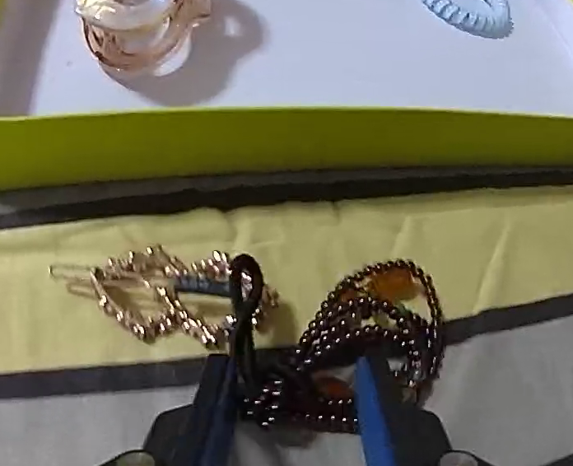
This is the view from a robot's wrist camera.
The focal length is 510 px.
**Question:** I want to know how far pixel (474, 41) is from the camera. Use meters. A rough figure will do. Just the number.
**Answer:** 0.21

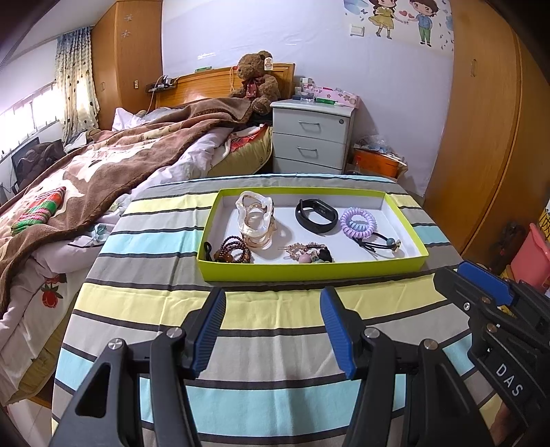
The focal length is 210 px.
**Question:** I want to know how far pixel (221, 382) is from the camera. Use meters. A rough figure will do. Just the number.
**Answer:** 0.15

